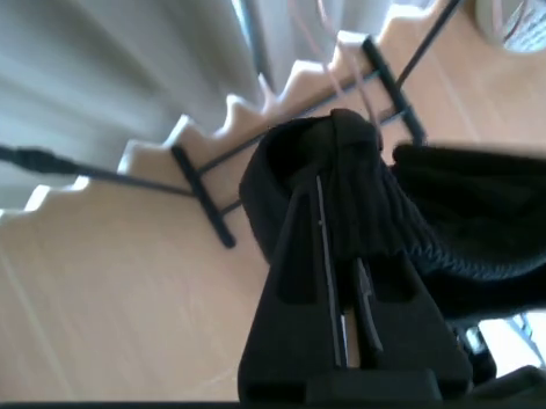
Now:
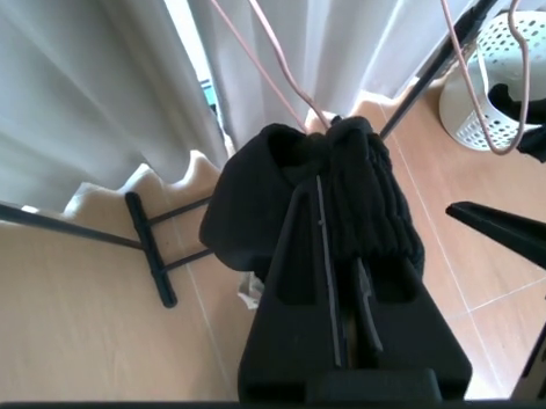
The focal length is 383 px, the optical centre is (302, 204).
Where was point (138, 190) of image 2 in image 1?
[182, 142]
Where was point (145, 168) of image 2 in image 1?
[185, 121]
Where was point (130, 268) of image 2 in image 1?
[187, 217]
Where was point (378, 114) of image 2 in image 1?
[410, 32]
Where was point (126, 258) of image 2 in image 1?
[183, 208]
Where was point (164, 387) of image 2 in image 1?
[236, 319]
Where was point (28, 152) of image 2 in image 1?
[80, 117]
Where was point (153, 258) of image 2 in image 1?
[208, 206]
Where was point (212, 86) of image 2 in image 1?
[245, 22]
